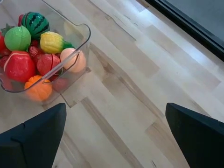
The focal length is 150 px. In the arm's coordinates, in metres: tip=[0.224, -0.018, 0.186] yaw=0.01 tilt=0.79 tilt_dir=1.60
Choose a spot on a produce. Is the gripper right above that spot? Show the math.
Produce: pixel (32, 51)
Going straight down, the gripper lands at: (113, 137)
Offset right in the image ≈ -0.175 m
Offset up in the image ≈ 0.173 m
Image right, in the arm's axes = (cos(yaw), sin(yaw)) = (cos(0.01), sin(0.01)) = (1.000, 0.010)
Image up, in the arm's axes = (-sin(yaw), cos(yaw)) = (-0.010, 1.000)
Move = offset right × image right + offset up × image up = -0.175 × (1.000, 0.010) + 0.173 × (-0.010, 1.000) = (-0.177, 0.171) m
Target = tip + move = (0.224, -0.018) + (-0.177, 0.171) = (0.047, 0.153) m
Distance to move = √((-0.177)² + 0.171²) = 0.246 m
Lined up (within 0.02 m)? 0.246 ≥ 0.02, so no
